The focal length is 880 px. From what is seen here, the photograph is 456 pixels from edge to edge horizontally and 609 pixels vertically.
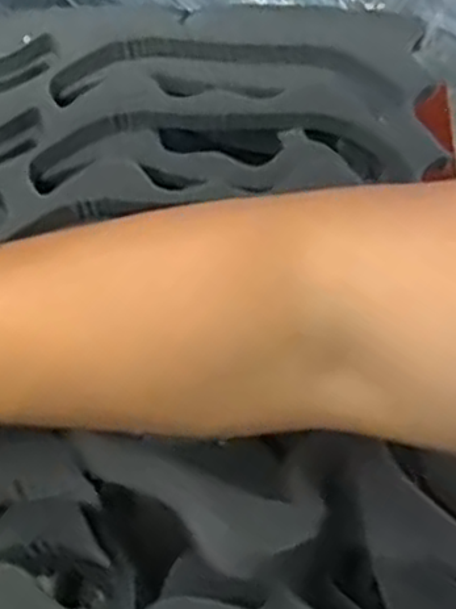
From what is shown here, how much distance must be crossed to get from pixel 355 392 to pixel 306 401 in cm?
1.9

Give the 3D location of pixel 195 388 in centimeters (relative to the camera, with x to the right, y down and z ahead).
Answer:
(-1.2, 2.8, 32.4)

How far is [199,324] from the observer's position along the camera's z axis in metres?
0.312

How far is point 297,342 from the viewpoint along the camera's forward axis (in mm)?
306

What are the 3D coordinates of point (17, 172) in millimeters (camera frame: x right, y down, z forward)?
(-119, -74, 493)

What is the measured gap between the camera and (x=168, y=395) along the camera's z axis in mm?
328

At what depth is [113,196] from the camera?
1.597 ft

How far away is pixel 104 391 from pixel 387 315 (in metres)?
0.107

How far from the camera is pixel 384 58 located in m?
0.531

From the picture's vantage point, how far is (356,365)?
0.302 meters

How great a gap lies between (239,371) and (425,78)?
29.1 cm

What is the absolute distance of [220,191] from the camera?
489 millimetres

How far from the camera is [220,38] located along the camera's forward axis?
21.33 inches

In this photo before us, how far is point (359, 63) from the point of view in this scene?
0.530 metres

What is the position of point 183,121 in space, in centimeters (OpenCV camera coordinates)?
(-2.6, -10.8, 51.2)
